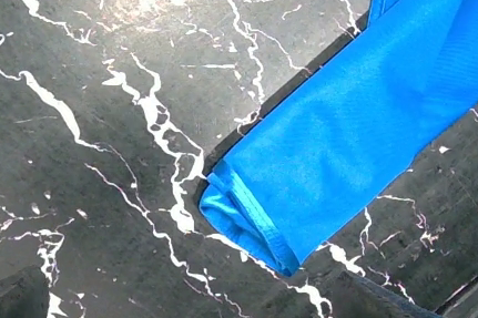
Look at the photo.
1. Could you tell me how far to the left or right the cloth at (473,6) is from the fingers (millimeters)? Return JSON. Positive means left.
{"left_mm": -160}
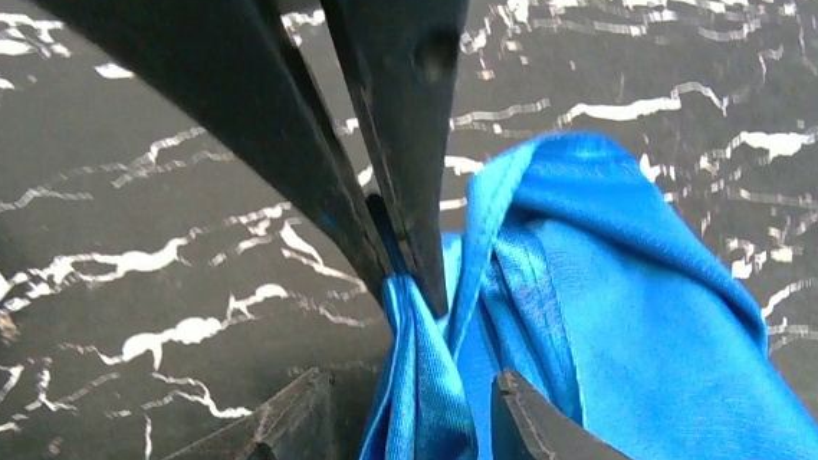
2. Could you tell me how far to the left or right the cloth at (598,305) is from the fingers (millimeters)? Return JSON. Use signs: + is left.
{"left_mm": -58}
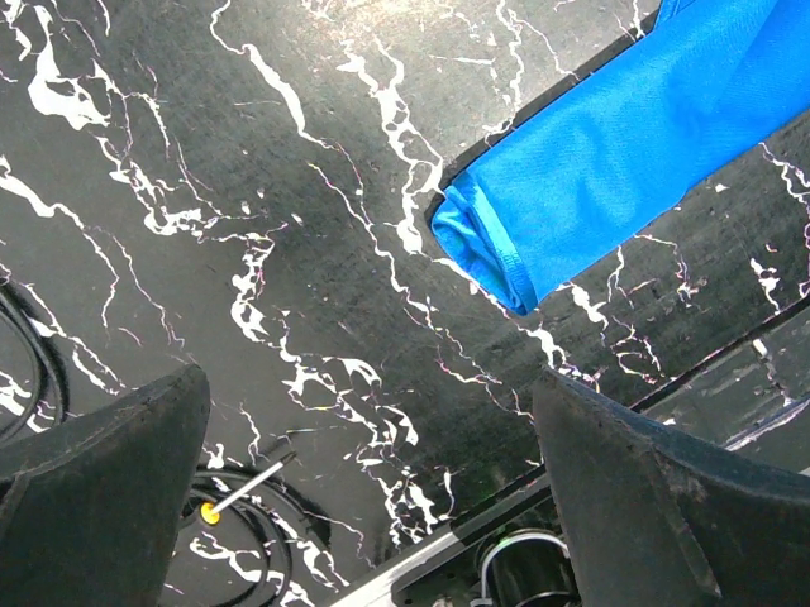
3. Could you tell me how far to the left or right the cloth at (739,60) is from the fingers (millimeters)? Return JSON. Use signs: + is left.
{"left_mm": -178}
